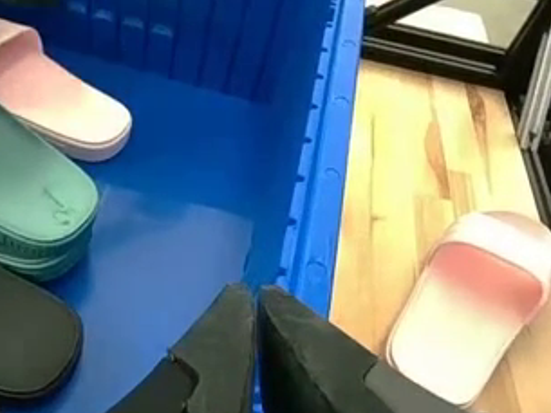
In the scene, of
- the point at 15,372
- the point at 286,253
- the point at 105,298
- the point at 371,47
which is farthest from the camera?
the point at 371,47

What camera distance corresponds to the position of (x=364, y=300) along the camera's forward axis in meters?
0.517

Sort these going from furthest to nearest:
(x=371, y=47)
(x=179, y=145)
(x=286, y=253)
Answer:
1. (x=371, y=47)
2. (x=179, y=145)
3. (x=286, y=253)

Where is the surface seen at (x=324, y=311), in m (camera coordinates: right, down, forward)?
(0.021, 0.046, 0.264)

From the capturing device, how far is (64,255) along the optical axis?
1.375ft

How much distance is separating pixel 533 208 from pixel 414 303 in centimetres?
22.9

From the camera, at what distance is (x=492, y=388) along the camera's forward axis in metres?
0.493

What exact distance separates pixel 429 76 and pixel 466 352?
1.331 feet

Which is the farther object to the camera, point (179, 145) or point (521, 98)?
point (521, 98)

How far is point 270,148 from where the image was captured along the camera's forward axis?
590 mm

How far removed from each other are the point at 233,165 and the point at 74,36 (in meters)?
0.225

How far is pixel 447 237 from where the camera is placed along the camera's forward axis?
20.40 inches

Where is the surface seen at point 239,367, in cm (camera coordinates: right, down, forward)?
(-0.5, 2.0, 7.2)

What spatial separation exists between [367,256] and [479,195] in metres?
0.168

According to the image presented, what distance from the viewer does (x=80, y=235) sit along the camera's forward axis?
0.421 m

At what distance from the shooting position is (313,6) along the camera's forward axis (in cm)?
52.4

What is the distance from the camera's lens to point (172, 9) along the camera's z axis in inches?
22.25

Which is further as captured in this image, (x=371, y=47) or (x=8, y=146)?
(x=371, y=47)

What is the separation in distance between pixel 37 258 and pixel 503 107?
1.957ft

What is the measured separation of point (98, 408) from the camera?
0.393 m

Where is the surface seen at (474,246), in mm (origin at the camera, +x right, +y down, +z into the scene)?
(162, 33, 509)

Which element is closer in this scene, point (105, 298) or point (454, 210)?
point (105, 298)

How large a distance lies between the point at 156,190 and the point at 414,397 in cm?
47.7
